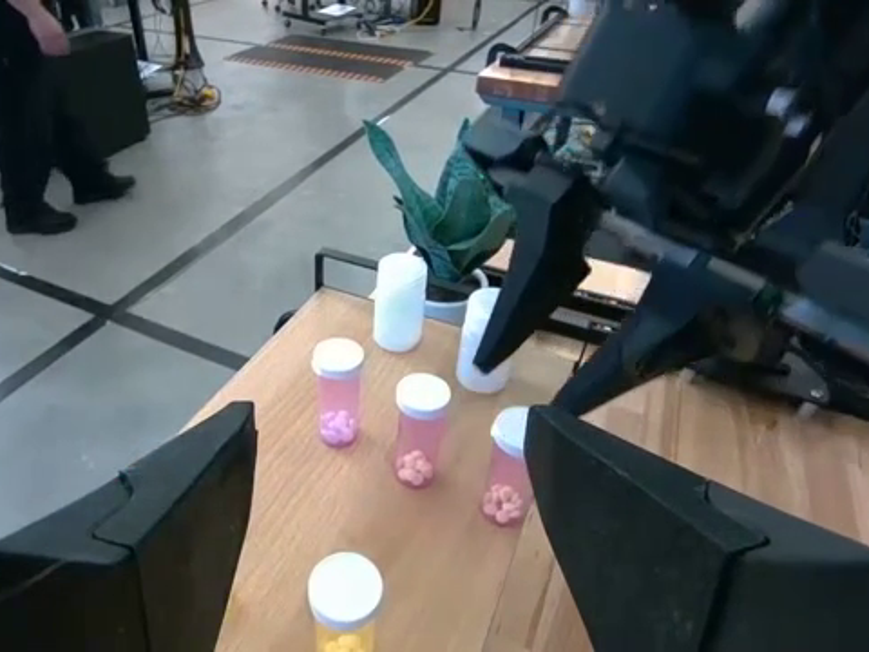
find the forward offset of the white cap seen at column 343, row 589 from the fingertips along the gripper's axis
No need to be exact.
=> Around 0.07 m
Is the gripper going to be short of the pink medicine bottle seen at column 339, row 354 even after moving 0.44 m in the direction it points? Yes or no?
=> No
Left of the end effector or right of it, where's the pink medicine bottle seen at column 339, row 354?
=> Left
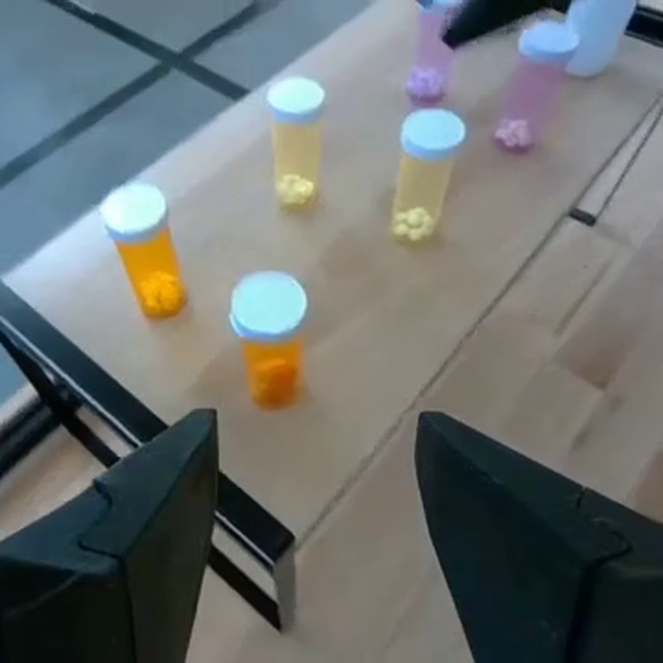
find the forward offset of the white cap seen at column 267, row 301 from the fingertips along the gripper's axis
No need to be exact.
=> Around 0.10 m
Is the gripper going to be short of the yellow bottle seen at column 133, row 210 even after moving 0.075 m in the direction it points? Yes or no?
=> Yes
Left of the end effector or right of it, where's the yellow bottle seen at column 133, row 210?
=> Left
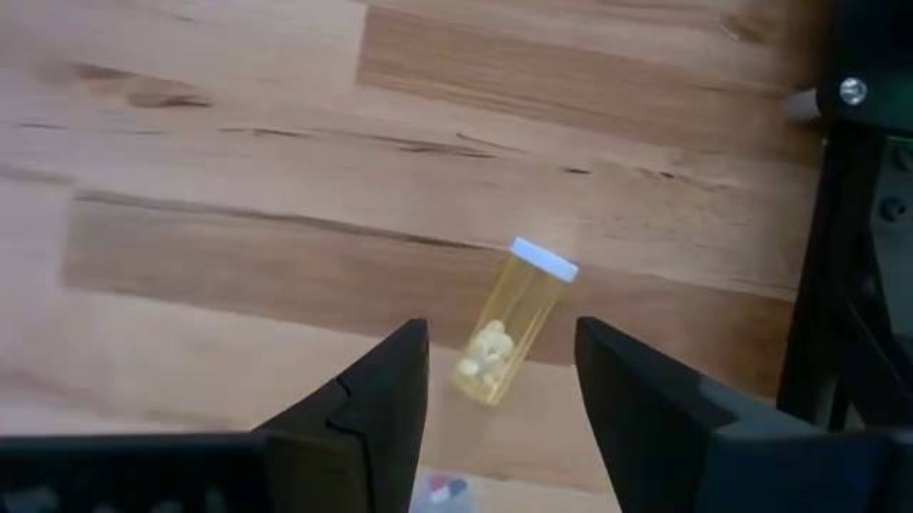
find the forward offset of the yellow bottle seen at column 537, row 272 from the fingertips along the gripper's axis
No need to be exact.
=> Around 0.09 m
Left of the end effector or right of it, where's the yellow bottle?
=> Right
